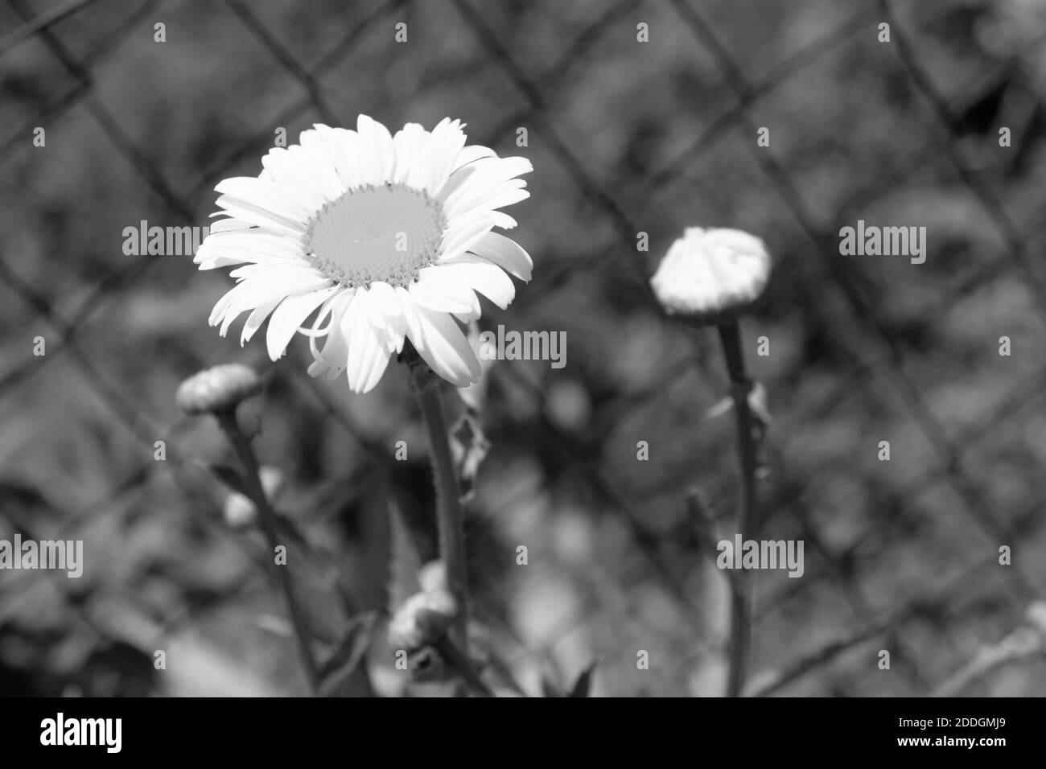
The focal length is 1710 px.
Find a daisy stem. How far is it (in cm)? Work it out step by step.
Pixel: (747, 510)
Edge pixels: (735, 321), (741, 692)
Size in the image = √((741 - 735)² + (692 - 321)²) = 371 px
Actual size ≈ 8.5 cm
Depth = focal length · actual size / size in the image = 1710 · 8.5 / 371 = 39.2 cm
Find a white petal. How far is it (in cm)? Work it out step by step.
Pixel: (261, 294)
Edge pixels: (210, 314), (324, 278)
Size in the image = √((324 - 210)² + (314 - 278)²) = 120 px
Actual size ≈ 2.2 cm
Depth = focal length · actual size / size in the image = 1710 · 2.2 / 120 = 31.4 cm
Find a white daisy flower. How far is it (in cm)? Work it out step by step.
Pixel: (369, 247)
Edge pixels: (199, 266), (513, 225)
Size in the image = √((513 - 199)² + (266 - 225)²) = 317 px
Actual size ≈ 6.1 cm
Depth = focal length · actual size / size in the image = 1710 · 6.1 / 317 = 32.9 cm
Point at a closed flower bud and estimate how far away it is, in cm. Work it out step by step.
Pixel: (711, 275)
Edge pixels: (656, 295), (769, 256)
Size in the image = √((769 - 656)² + (295 - 256)²) = 120 px
Actual size ≈ 2.5 cm
Depth = focal length · actual size / size in the image = 1710 · 2.5 / 120 = 35.6 cm
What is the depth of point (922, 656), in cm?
53.6
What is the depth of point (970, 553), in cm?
55.2
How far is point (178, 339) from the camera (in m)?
0.573
